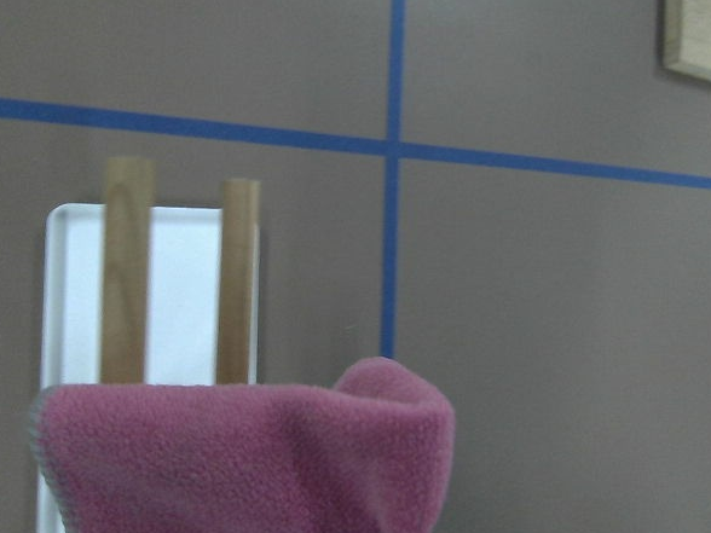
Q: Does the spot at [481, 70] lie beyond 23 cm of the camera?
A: Yes.
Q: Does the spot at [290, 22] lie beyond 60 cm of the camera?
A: No.
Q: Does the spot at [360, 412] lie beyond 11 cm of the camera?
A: Yes.
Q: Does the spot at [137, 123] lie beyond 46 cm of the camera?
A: No.
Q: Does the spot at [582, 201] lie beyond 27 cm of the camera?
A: Yes.
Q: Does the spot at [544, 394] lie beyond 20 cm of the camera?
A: Yes.
